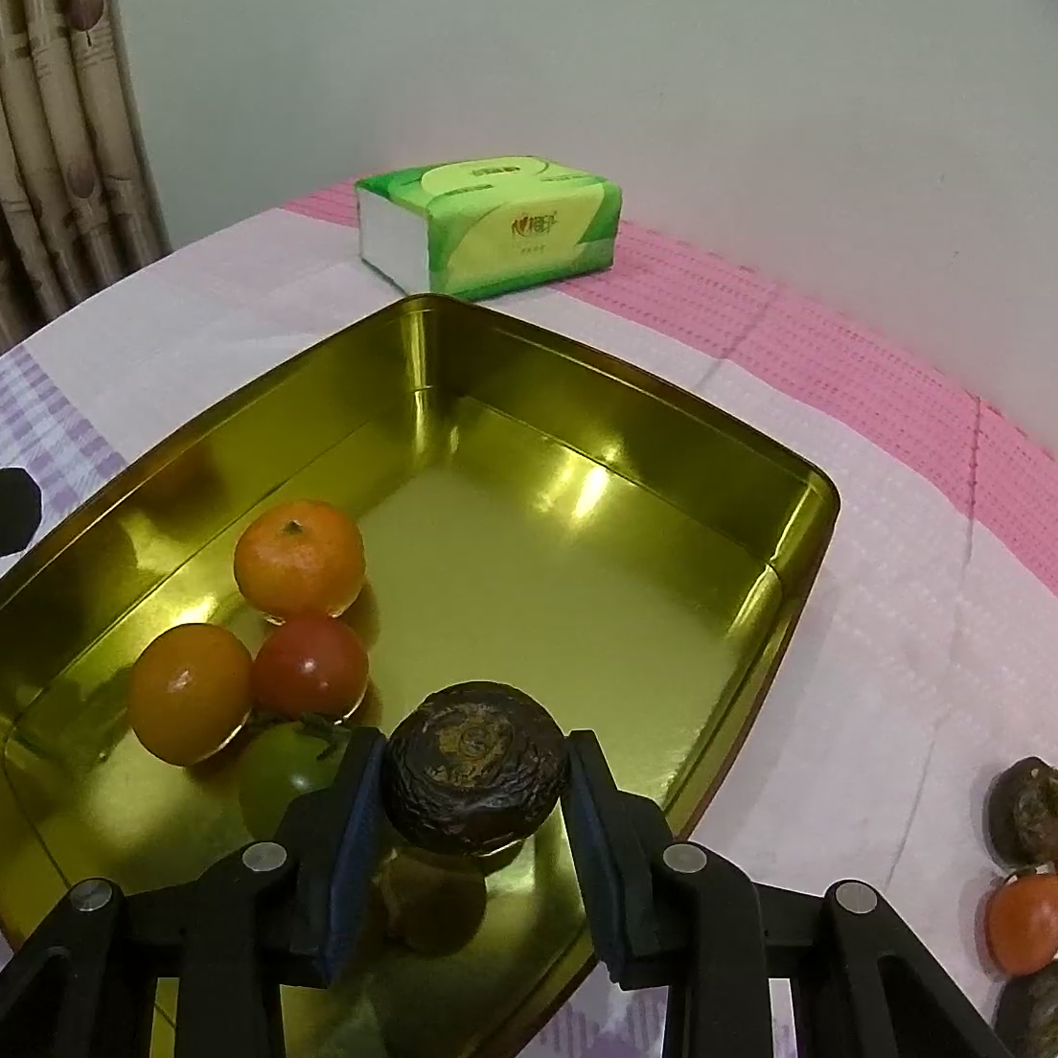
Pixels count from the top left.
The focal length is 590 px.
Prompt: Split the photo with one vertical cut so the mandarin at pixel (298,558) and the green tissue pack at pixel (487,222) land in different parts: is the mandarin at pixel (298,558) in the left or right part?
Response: left

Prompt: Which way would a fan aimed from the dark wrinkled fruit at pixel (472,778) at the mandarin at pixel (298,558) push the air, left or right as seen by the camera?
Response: left

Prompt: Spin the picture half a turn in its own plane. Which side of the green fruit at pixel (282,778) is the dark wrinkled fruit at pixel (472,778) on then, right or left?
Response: left

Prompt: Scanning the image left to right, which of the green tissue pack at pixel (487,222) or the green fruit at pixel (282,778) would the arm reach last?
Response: the green tissue pack

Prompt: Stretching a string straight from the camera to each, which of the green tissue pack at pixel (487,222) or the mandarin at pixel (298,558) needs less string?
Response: the mandarin

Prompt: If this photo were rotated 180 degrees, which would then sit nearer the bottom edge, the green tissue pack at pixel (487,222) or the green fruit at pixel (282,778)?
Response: the green tissue pack

